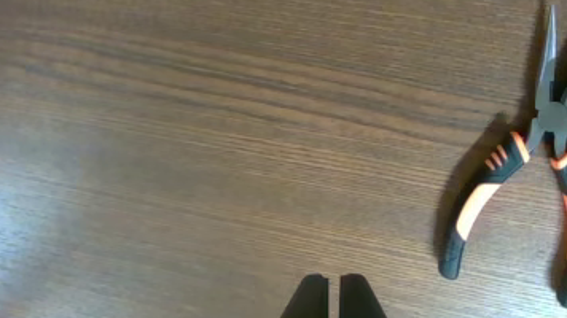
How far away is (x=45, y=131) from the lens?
355 millimetres

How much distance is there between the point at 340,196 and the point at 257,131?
0.064 meters

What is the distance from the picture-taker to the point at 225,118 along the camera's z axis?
0.323 m

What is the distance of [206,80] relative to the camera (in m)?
0.322

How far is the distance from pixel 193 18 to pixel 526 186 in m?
0.221

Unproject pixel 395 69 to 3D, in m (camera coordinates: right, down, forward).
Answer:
(0.065, -0.052, 0.292)

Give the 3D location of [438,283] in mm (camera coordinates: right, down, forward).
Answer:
(93, 74, 309)

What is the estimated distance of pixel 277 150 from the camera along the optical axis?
31.8 cm

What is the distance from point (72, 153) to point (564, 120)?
0.302m

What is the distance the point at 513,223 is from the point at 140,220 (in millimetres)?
231

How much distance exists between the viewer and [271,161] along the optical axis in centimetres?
32.0

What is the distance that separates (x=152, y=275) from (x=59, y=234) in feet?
0.231

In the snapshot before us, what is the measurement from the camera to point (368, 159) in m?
0.306

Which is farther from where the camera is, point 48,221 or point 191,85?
point 48,221

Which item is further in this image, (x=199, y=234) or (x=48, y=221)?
(x=48, y=221)

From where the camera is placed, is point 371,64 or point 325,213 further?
point 325,213

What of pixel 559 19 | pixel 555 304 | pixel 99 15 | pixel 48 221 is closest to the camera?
pixel 559 19

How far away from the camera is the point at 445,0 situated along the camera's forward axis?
279mm

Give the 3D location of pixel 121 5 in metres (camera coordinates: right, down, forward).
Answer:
(-0.101, -0.097, 0.327)

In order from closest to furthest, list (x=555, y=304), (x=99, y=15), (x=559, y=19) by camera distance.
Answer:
(x=559, y=19) < (x=555, y=304) < (x=99, y=15)

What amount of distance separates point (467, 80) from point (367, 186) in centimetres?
8.5

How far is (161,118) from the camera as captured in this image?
333 mm

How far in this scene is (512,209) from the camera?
0.952ft
